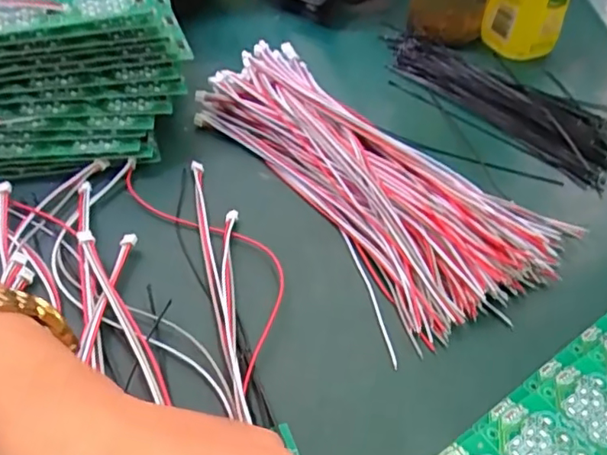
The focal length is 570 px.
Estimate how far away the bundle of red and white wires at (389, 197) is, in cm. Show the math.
Opposite edges: (208, 78), (540, 285)
Actual span ≈ 25.1 cm
Span in pixels = sqrt((540 - 208)^2 + (285 - 78)^2) = 391 px
Depth = focal length * actual span / span in pixels = 570 * 25.1 / 391 = 36.6 cm
